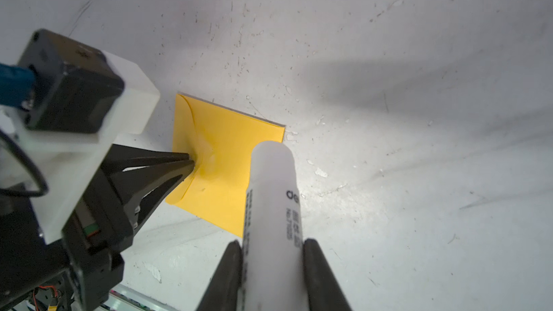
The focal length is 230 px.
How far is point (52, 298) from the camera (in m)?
0.343
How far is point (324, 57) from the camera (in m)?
0.169
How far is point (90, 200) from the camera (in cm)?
13.4
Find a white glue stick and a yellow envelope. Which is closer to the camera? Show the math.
White glue stick: at (273, 295), depth ≈ 6.8 cm
Yellow envelope: at (216, 134), depth ≈ 21.1 cm
Compare the depths: 6.8 < 21.1
Closer to the camera: white glue stick
